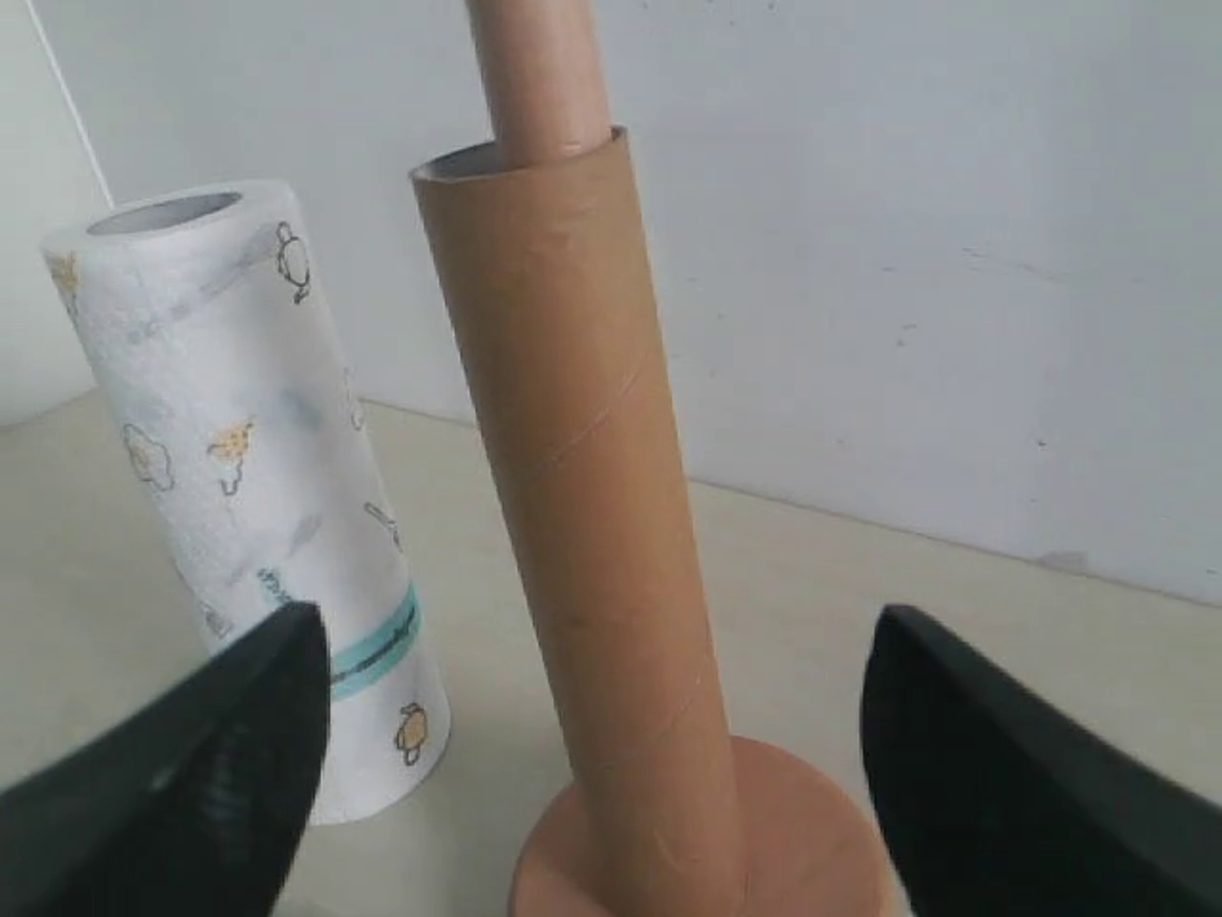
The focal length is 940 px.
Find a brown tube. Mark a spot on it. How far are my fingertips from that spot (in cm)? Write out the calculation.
Where the fingertips would meet: pixel (603, 670), depth ≈ 12.0 cm
Brown tube: pixel (541, 258), depth ≈ 19.5 cm
Ahead = object depth - fingertip depth = 19.5 - 12.0 = 7.5 cm
Right of the fingertips ≈ -1.3 cm
Down from the fingertips ≈ -6.5 cm
Total distance = √(ahead² + right² + down²) = √(7.5² + (-1.3)² + (-6.5)²) = 10.0 cm
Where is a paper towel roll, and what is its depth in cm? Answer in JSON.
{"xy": [188, 287], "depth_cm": 29.6}
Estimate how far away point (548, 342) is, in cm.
20.4
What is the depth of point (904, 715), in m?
0.106
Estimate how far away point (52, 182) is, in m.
0.828
